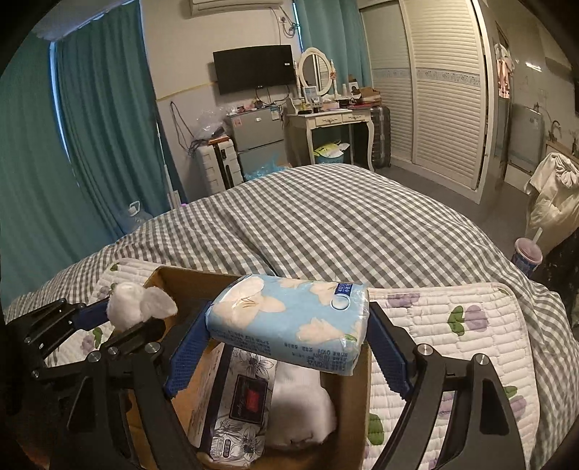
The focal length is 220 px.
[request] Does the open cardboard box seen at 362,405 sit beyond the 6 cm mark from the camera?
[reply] yes
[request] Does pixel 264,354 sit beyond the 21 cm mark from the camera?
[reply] no
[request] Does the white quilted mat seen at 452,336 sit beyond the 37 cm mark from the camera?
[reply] no
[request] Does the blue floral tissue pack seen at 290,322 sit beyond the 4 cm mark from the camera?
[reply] yes
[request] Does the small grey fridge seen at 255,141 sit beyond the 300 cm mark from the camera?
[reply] no
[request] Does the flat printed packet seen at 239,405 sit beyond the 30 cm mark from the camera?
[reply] no
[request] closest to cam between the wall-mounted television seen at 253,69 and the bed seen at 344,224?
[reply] the bed
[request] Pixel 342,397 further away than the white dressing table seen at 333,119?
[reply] no
